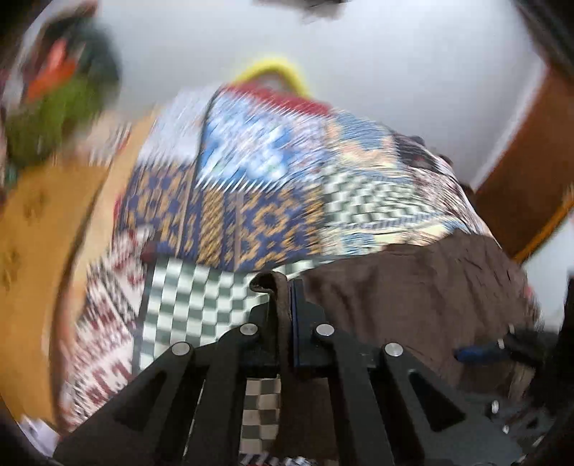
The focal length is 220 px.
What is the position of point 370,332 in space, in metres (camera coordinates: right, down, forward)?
(0.065, 0.080, 0.153)

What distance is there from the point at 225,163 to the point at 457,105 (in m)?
1.751

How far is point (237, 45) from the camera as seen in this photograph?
767 millimetres

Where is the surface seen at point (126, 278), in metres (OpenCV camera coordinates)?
(-0.162, 0.047, 0.174)

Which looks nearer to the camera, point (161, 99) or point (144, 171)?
point (144, 171)

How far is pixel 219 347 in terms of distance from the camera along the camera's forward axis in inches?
2.58

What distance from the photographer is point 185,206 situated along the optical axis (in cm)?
24.6

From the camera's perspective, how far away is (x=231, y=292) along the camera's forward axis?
22.6 cm

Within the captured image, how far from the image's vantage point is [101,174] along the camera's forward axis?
29.0 centimetres

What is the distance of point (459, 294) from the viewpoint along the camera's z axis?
0.183 metres

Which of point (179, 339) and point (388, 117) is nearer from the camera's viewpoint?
point (179, 339)

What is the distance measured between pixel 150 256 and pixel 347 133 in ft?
1.353

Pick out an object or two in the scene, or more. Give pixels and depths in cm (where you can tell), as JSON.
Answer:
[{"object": "brown garment", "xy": [413, 287], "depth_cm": 17.6}, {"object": "wooden board", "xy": [40, 232]}]

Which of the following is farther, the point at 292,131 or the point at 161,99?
the point at 161,99

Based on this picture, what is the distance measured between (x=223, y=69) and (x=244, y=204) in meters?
1.002

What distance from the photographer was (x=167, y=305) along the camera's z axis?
186 millimetres

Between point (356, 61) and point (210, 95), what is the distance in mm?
999

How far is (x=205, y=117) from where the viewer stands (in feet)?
1.010
